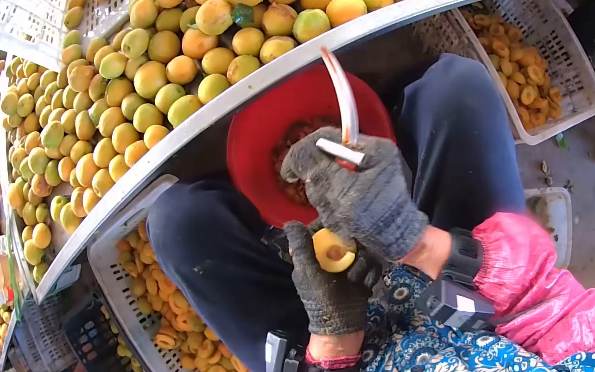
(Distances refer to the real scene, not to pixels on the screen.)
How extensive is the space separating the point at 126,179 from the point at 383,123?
40.0cm

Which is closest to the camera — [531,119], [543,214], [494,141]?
[494,141]

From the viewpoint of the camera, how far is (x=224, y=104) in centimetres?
30.9

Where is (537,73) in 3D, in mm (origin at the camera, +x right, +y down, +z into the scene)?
(561, -298, 472)

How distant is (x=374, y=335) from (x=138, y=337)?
60.5cm

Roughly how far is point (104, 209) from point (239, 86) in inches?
9.83

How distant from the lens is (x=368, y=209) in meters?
0.196

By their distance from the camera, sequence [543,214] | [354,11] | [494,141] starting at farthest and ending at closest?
[543,214], [354,11], [494,141]

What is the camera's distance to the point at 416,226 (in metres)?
0.210

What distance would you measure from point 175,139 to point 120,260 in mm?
517

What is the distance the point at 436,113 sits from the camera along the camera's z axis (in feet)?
0.877

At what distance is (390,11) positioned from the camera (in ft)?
0.919

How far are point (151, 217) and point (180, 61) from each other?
0.202 metres

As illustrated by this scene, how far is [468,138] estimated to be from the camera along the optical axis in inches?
9.71

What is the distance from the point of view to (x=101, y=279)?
56.0 centimetres

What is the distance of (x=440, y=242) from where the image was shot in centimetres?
21.1

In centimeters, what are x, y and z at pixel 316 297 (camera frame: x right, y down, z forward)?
(1.7, 10.8, 26.1)

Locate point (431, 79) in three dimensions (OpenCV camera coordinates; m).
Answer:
(0.140, -0.120, 0.272)

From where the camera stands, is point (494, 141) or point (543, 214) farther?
point (543, 214)

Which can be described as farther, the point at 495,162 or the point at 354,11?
the point at 354,11

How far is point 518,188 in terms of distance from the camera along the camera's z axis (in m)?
0.252

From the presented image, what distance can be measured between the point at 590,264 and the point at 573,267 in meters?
0.094
